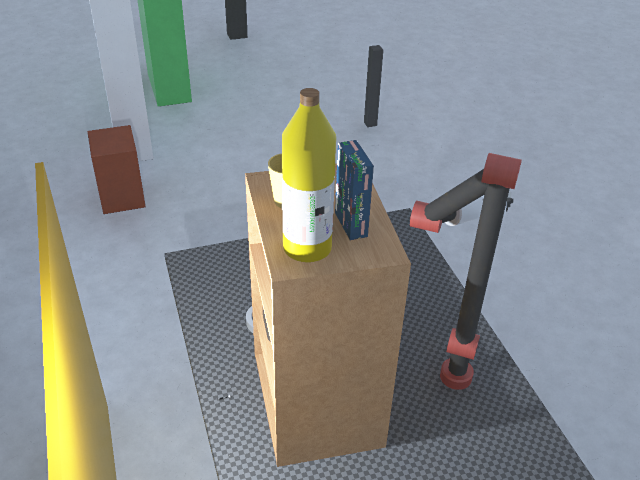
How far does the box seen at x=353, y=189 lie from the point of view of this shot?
approx. 1.26 metres
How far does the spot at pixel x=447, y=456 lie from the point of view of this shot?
approx. 1.64 metres
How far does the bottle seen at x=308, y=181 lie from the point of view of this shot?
approx. 1.18 metres
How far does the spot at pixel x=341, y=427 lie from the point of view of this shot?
approx. 1.56 metres
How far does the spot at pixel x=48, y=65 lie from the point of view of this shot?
approx. 4.40 metres
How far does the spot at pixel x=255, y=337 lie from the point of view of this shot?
approx. 1.80 metres
